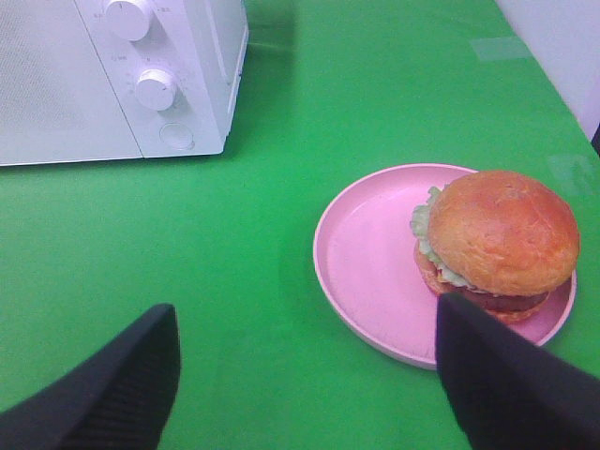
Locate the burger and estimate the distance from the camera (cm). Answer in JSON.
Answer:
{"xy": [497, 239], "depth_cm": 32.2}

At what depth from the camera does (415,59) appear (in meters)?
0.65

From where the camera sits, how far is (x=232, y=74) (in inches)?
22.51

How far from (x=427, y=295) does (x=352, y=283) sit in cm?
6.3

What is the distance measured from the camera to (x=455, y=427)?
10.4 cm

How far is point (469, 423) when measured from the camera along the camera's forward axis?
0.10m

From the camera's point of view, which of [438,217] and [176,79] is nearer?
[438,217]

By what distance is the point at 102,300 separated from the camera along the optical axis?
16.27 inches

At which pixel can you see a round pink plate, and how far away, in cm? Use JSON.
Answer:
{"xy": [366, 254], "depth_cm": 42.8}

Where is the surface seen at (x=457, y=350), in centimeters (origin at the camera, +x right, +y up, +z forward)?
(3.4, -3.1, 10.3)

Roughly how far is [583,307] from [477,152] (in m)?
0.20

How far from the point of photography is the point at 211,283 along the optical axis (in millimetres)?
419

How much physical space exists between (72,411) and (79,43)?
1.419 feet

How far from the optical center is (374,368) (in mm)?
359

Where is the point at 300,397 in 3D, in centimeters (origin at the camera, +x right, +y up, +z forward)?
(0.0, -14.0, 34.8)

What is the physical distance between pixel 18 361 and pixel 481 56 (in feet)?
2.10

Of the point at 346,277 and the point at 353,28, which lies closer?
the point at 346,277

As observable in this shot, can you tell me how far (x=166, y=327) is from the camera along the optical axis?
0.391 feet

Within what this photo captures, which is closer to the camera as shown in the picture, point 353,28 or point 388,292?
point 388,292
